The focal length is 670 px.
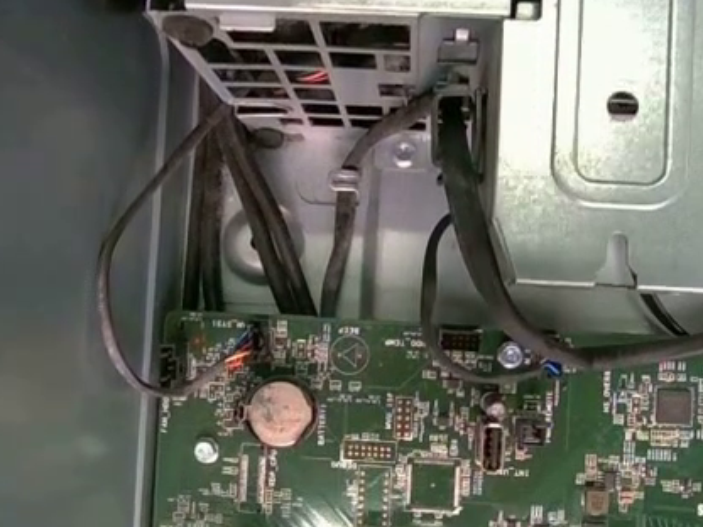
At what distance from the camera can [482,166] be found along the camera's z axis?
0.144 meters

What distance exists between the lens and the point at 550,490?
202mm

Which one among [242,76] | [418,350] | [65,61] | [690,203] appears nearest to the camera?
[690,203]

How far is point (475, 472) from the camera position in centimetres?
20.5

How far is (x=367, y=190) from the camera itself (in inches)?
9.05

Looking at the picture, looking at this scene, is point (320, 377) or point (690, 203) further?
point (320, 377)

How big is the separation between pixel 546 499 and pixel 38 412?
0.146 meters

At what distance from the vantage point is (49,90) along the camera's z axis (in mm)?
153

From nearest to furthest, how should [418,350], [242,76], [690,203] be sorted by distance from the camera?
[690,203]
[242,76]
[418,350]

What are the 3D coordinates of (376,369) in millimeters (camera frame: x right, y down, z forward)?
(8, 33, 210)

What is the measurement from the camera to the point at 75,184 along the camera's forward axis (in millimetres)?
166

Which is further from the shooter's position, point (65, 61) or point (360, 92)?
point (360, 92)

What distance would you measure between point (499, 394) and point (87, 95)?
140 millimetres

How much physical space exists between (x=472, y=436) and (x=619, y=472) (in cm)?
4.7

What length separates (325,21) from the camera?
0.470 ft

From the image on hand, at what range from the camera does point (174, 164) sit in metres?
0.198

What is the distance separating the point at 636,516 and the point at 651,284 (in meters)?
0.109

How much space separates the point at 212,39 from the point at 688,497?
0.189 metres

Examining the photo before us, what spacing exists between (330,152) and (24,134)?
109 mm

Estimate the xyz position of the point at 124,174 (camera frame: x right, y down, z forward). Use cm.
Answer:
(-6.3, -2.4, 19.1)

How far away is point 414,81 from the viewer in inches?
6.93

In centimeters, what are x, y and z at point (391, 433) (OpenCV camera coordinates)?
(1.3, 5.4, 20.8)

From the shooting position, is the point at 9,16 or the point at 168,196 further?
the point at 168,196
